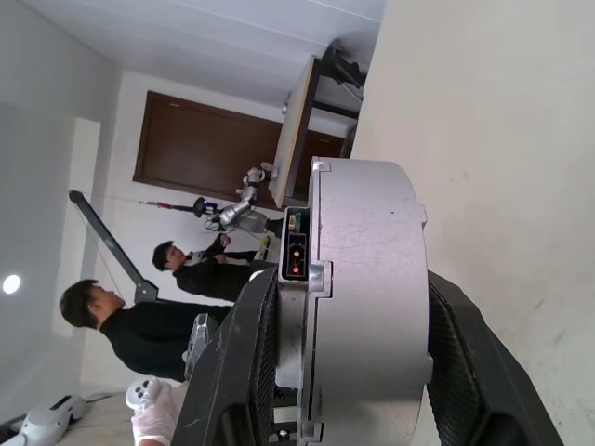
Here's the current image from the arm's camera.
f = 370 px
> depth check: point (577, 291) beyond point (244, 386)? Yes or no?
yes
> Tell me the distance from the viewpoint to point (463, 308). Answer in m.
0.077 m
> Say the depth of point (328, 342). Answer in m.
0.075 m
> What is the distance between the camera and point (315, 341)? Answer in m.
0.076 m
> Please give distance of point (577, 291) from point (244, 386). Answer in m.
0.204 m
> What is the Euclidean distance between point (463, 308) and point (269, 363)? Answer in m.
0.043 m
